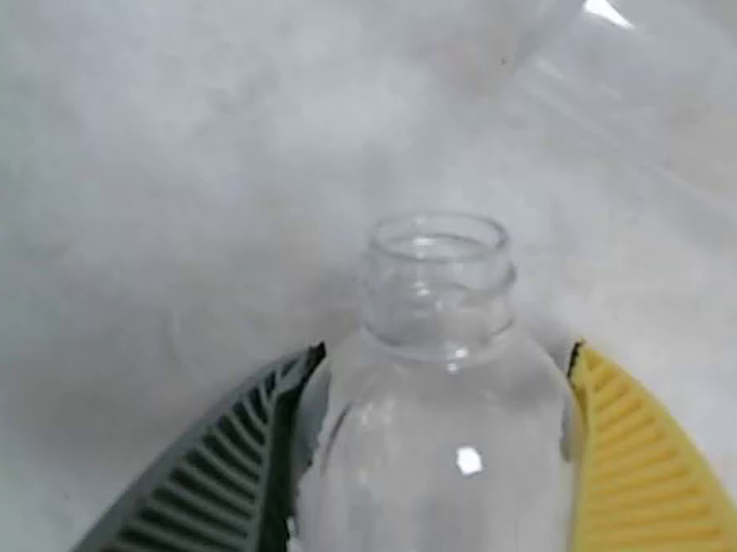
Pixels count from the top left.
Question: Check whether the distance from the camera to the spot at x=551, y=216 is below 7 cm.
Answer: no

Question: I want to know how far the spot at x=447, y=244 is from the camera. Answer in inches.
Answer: About 4.9 in.

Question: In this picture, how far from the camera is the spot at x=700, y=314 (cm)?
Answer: Looks like 12.7 cm.

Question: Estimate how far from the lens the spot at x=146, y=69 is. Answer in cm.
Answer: Maybe 12.2 cm.

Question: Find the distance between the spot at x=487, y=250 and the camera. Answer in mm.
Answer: Around 125 mm.

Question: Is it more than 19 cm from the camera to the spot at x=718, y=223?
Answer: no

